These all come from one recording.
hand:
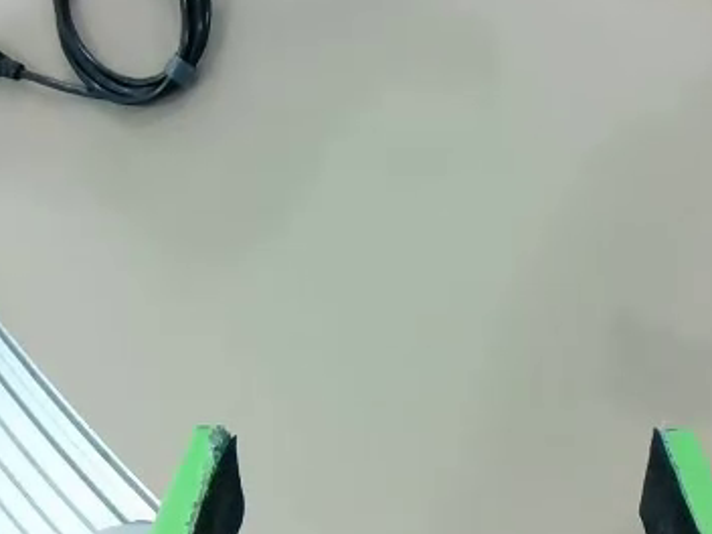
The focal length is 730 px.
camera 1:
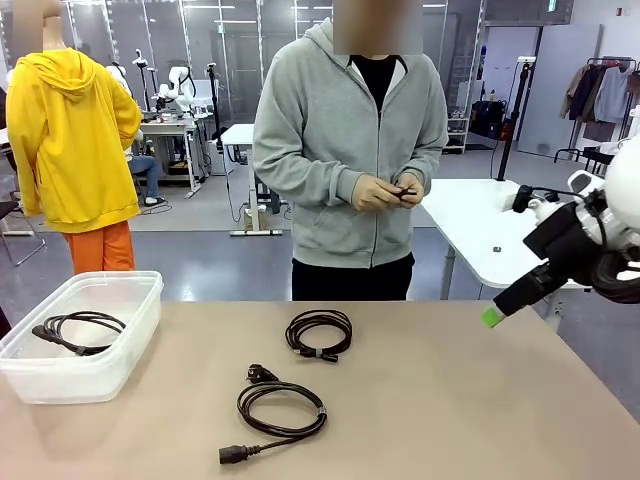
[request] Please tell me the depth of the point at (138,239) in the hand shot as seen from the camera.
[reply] 43 cm
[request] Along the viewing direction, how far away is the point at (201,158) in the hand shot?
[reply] 43 cm
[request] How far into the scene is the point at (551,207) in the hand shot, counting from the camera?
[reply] 39 cm
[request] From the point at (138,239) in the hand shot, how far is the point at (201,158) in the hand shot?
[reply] 6 cm
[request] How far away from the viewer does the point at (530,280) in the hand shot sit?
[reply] 38 cm
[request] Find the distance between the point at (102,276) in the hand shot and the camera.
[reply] 43 cm
